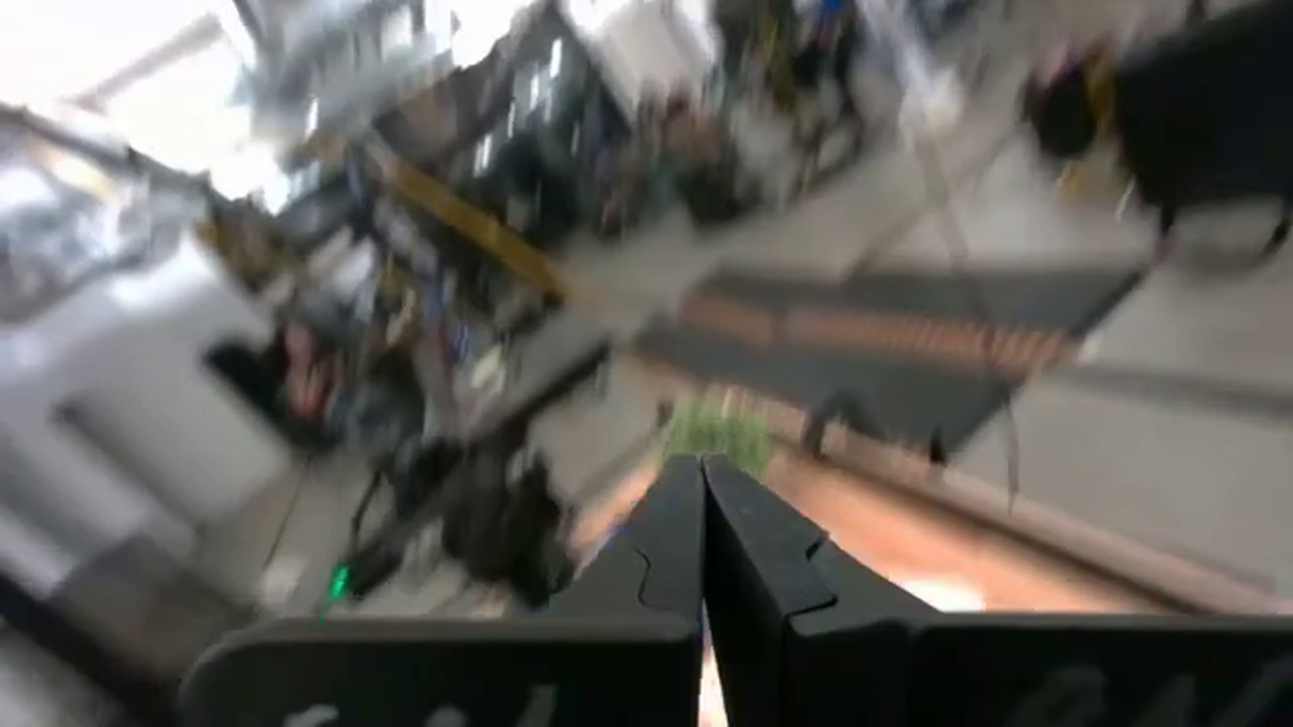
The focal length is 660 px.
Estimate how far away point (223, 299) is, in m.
4.26
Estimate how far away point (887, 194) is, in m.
3.86
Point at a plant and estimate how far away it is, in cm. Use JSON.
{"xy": [712, 431], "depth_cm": 73.9}
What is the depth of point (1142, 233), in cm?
219.7
